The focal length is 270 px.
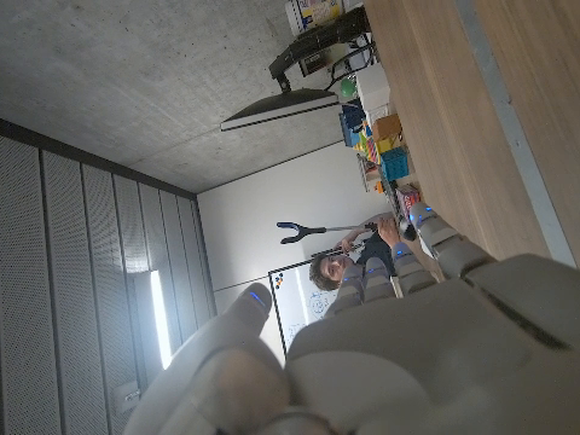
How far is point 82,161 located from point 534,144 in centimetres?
205.3

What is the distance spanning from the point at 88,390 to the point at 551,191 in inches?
70.79

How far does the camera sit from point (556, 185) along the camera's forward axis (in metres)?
0.149

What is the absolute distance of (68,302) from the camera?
4.464ft

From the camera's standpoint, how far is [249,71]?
1.397 meters

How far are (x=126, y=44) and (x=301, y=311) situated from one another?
1662 mm

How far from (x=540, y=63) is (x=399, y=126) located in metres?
0.514

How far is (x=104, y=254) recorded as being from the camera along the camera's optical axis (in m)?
1.616

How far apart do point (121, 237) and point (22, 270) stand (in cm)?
53.9

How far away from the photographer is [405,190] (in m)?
0.646

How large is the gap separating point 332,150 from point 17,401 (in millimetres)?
2267

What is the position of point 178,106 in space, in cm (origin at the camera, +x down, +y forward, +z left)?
(-54.5, 151.3, 59.8)

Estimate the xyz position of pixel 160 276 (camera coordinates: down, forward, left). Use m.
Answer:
(0.356, 1.785, 0.842)

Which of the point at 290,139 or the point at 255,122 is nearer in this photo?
the point at 255,122

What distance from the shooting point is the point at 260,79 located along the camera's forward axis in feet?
4.797

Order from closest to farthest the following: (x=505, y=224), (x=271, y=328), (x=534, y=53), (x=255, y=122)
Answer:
(x=534, y=53)
(x=505, y=224)
(x=255, y=122)
(x=271, y=328)

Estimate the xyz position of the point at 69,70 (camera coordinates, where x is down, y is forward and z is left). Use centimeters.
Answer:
(-54.9, 117.7, 89.7)

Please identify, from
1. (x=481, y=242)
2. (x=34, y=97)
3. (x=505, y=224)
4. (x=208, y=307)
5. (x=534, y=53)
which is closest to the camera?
(x=534, y=53)

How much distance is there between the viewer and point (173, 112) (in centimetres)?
154.7

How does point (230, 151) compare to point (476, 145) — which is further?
point (230, 151)

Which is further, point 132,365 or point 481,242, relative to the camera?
point 132,365

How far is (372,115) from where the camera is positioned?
71.8 cm

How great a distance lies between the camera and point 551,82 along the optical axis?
137mm
